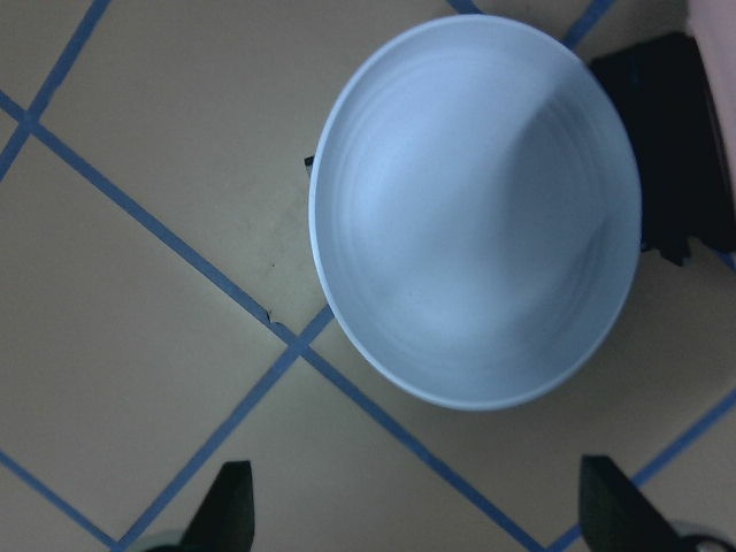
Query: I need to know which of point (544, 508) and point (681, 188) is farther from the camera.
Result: point (544, 508)
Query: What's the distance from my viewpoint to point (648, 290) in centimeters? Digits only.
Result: 34.8
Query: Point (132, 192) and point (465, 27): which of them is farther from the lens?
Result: point (132, 192)
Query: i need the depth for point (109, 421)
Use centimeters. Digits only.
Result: 40.4
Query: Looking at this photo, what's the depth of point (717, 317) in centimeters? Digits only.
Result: 34.8
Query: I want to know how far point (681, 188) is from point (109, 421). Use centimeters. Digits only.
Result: 42.5
